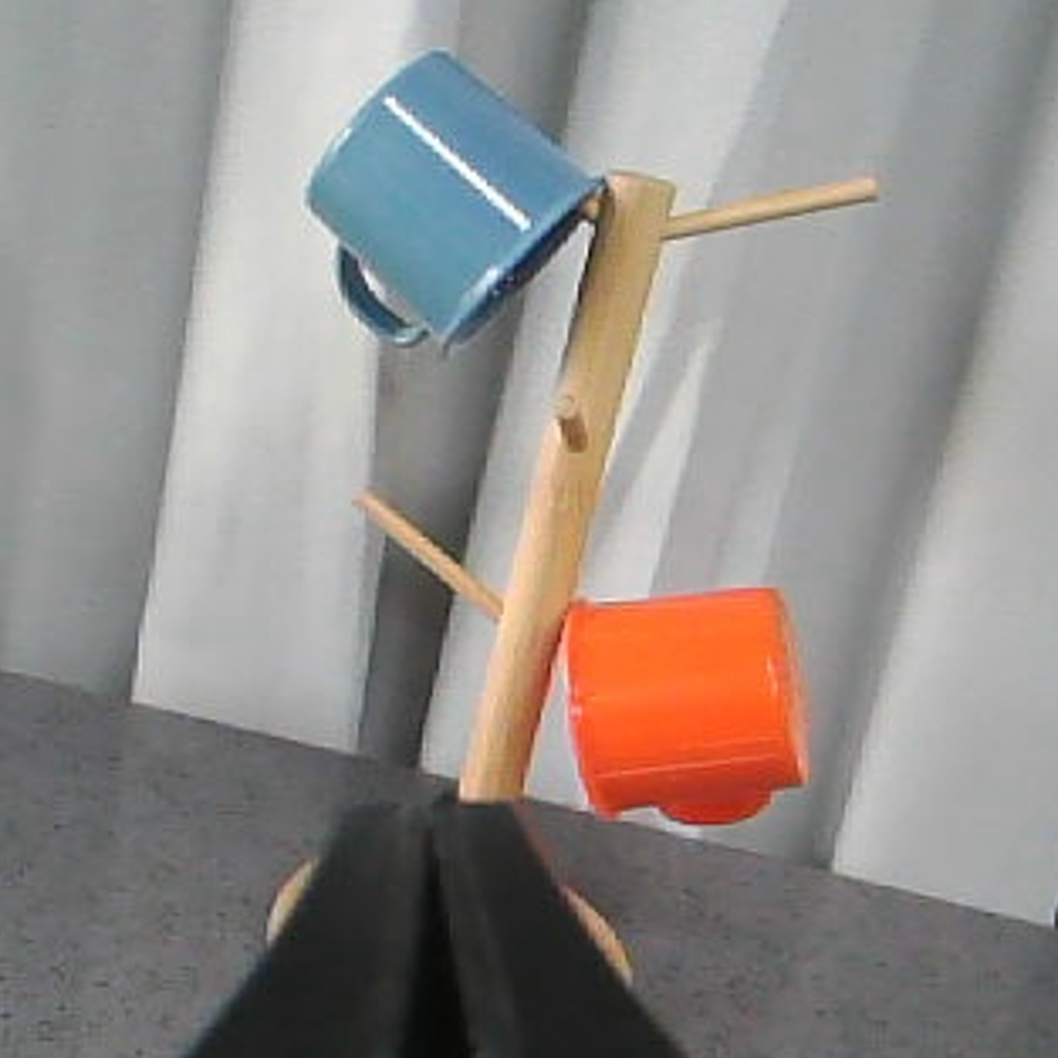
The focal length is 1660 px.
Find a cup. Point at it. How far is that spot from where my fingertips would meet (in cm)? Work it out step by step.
Where the fingertips would meet: pixel (464, 979), depth ~ 11.7 cm
Cup: pixel (444, 197), depth ~ 48.1 cm
Forward = object depth - fingertip depth = 48.1 - 11.7 = 36.4 cm
Right of the fingertips ~ 0.4 cm
Down from the fingertips ~ -12.6 cm
Total distance = sqrt(forward**2 + right**2 + down**2) = sqrt(36.4**2 + 0.4**2 + (-12.6)**2) = 38.5 cm
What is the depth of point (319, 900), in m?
0.10
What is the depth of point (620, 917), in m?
0.64
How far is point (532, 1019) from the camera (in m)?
0.08
